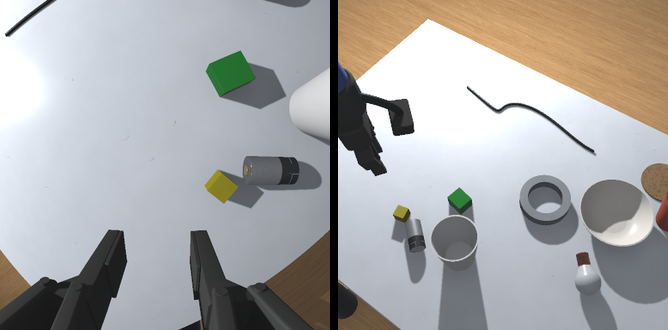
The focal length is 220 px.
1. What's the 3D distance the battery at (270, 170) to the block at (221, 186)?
5.7 centimetres
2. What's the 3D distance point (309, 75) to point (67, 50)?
32.1 centimetres
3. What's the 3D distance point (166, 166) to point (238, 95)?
12.0 centimetres
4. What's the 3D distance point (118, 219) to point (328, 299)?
155.2 centimetres
